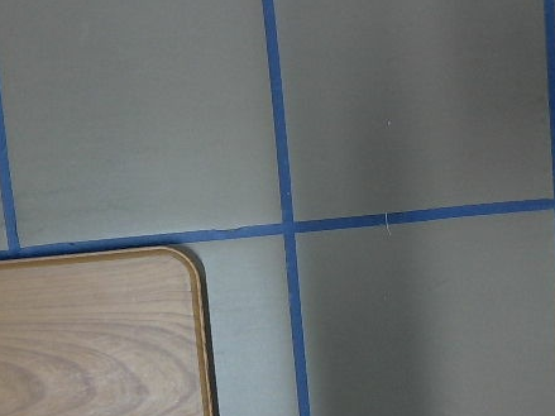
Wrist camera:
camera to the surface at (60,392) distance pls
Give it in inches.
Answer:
20
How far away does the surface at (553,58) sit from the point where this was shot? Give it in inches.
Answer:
20
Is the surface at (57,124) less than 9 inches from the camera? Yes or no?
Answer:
No.
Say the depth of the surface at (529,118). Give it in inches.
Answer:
20
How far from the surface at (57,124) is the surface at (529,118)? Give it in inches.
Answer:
16
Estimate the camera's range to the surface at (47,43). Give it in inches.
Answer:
20
